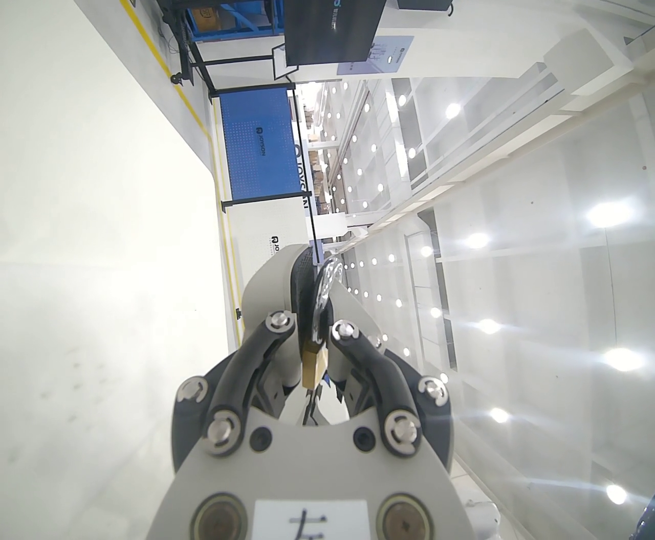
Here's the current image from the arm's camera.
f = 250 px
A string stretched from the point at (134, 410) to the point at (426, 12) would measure 3.82 metres.
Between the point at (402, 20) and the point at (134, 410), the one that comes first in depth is the point at (134, 410).
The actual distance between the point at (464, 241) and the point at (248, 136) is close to 4.02 metres.
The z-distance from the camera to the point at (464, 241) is 4.46 metres.
